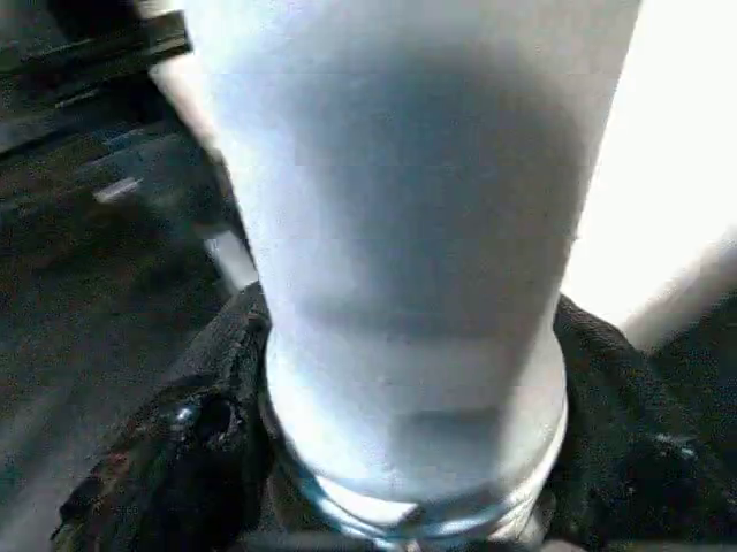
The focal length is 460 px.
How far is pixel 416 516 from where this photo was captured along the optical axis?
0.07 m

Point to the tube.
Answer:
(415,263)
